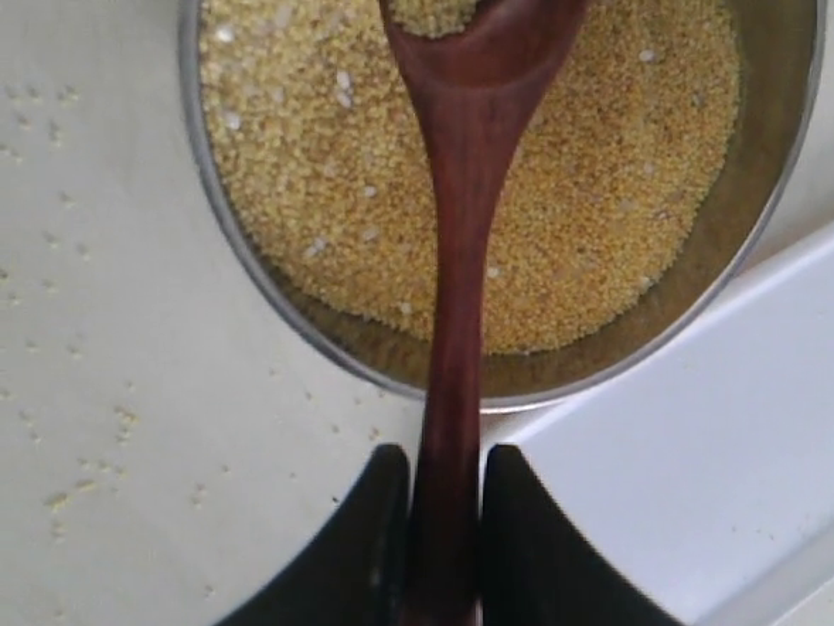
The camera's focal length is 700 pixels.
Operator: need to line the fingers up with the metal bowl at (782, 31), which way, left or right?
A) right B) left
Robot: A
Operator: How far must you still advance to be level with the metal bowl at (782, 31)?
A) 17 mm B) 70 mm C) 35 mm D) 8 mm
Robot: B
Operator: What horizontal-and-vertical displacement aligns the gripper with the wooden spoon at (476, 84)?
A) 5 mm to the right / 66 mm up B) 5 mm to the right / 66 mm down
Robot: A
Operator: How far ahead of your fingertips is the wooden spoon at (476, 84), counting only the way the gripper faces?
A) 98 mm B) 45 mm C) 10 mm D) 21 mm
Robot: D
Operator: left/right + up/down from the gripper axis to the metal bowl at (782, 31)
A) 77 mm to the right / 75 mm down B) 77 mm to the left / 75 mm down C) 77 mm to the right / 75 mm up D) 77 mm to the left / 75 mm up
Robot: C
